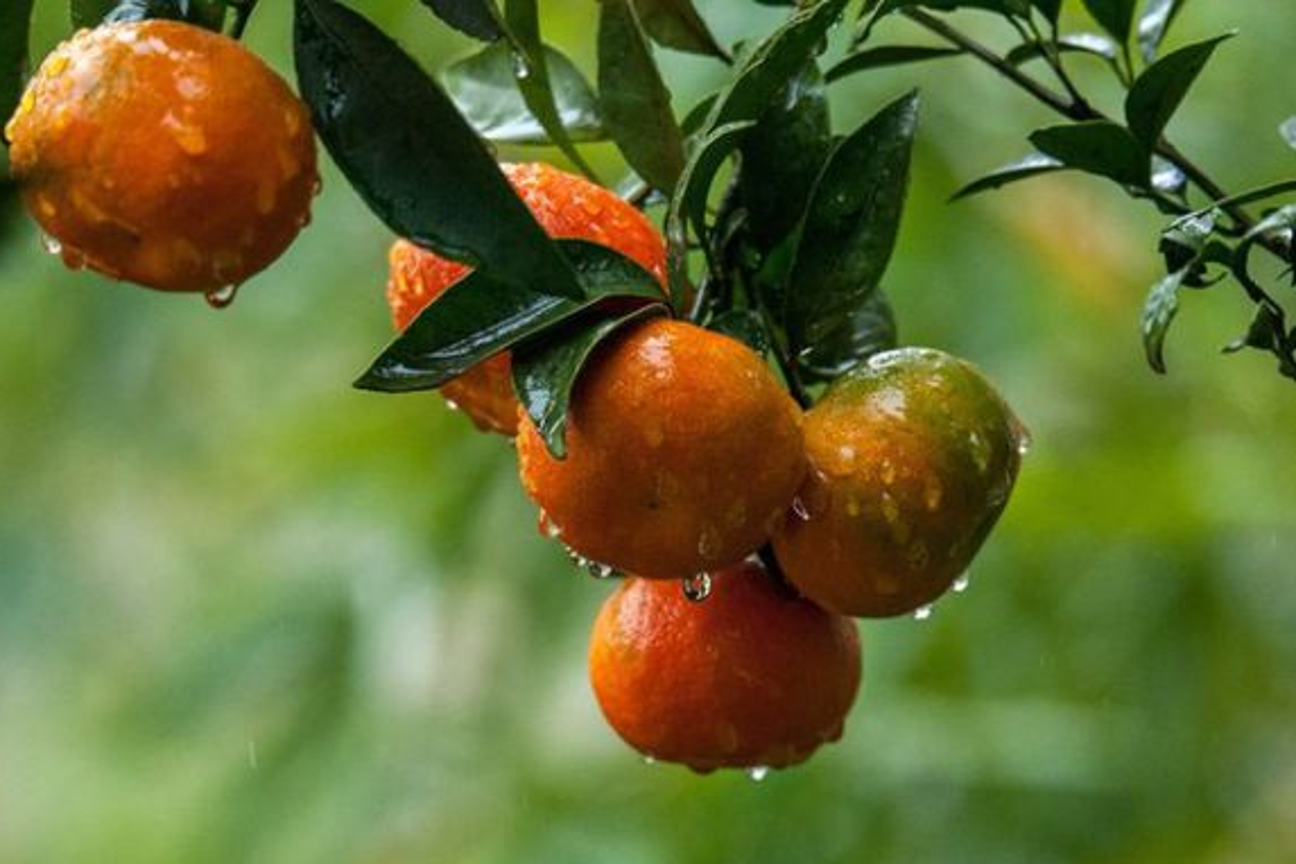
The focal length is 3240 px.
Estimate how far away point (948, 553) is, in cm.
67.0
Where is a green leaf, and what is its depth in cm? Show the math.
Location: (498, 320)
Endpoints: (356, 383), (634, 263)
Apparent size = √((634 − 356)² + (383 − 263)²) = 303 px
Actual size ≈ 6.0 cm
Distance from the camera = focal length × actual size / apparent size = 3240 × 6.0 / 303 = 64.2 cm
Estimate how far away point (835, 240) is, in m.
0.69
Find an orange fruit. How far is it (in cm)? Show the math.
Location: (163, 157)
Endpoints: (19, 107), (308, 206)
Apparent size = √((308 − 19)² + (206 − 107)²) = 305 px
Actual size ≈ 6.1 cm
Distance from the camera = focal length × actual size / apparent size = 3240 × 6.1 / 305 = 64.8 cm
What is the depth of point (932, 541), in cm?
66.4
